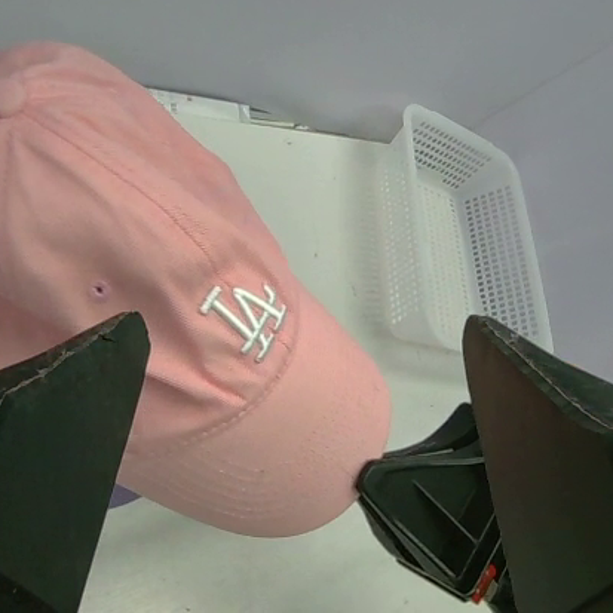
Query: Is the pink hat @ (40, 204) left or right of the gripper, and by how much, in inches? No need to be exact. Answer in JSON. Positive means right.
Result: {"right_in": -4}
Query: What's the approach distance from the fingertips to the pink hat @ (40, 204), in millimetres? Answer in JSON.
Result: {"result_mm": 57}
